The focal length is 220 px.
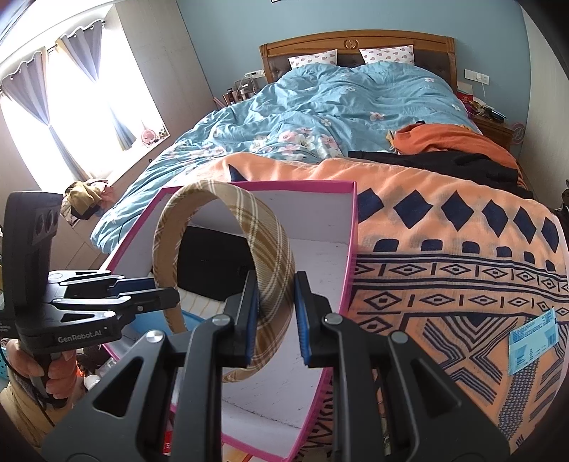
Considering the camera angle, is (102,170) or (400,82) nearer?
(400,82)

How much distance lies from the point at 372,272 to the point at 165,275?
0.752 feet

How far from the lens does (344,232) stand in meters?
0.26

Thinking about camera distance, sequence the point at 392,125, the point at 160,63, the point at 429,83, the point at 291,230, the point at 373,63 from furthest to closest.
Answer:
the point at 160,63
the point at 373,63
the point at 429,83
the point at 392,125
the point at 291,230

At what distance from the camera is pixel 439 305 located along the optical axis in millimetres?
185

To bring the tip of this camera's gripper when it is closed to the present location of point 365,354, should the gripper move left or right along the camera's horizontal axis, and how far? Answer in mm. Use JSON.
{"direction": "right", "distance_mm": 28}

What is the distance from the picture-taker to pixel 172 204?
6.43 inches

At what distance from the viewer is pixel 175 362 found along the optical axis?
0.06m

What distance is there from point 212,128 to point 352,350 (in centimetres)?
123.0

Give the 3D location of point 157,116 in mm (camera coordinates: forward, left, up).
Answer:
(1946, 1308, 1164)

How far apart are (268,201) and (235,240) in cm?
7.7

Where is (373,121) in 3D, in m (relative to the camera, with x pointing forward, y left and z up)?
(0.772, -0.405, 0.417)

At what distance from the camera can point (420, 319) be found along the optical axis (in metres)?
0.18

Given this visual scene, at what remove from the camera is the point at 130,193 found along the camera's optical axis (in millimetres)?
939

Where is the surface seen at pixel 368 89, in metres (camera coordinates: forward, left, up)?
(1.036, -0.548, 0.788)

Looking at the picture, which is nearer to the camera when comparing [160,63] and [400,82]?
[400,82]

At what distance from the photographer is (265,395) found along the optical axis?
0.590 feet

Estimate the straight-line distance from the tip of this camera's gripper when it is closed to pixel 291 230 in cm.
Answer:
16.7

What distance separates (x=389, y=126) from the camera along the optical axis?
71.8cm

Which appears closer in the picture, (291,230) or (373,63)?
(291,230)

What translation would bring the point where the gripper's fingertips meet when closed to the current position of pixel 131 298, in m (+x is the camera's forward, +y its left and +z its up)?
(0.004, 0.111, -0.021)

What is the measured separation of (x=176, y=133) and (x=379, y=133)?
2.24m

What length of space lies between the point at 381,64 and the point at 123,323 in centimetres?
171.4

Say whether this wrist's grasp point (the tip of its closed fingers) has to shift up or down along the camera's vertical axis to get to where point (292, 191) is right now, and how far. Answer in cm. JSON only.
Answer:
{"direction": "up", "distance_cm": 7.0}

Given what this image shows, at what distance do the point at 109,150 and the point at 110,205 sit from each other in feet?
2.23

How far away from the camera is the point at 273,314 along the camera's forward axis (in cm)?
10.3

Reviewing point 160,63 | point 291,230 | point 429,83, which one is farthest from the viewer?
point 160,63
